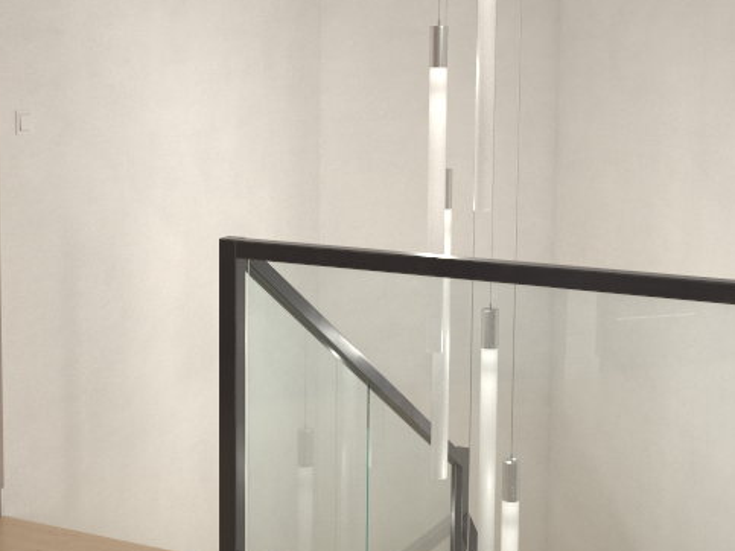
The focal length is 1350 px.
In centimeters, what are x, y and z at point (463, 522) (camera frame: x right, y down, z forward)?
(24, 63, 352)

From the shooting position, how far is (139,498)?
202 inches

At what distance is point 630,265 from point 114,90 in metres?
2.55

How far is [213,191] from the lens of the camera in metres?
5.41

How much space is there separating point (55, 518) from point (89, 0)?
69.7 inches

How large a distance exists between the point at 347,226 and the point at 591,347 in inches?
124

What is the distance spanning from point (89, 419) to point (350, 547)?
1.46m

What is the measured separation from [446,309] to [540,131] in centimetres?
334

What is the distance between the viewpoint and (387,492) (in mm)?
3602

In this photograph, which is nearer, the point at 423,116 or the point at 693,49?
the point at 693,49

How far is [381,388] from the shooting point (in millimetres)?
3562

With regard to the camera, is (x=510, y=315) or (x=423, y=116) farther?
(x=423, y=116)

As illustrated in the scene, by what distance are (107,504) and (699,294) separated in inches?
102

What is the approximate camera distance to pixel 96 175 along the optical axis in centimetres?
467

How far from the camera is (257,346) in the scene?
3.70 m

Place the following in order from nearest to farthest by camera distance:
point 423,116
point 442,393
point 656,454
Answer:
point 656,454 → point 442,393 → point 423,116

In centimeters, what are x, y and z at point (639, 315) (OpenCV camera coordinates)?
(64, 9, 324)

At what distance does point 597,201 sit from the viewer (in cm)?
632

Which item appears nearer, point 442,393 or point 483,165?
point 442,393

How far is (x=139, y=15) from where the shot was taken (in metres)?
4.82

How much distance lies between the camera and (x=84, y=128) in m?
4.58

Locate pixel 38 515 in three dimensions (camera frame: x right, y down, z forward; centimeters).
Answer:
(-110, 80, 457)

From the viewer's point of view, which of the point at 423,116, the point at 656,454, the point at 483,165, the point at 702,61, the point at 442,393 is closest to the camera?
the point at 656,454
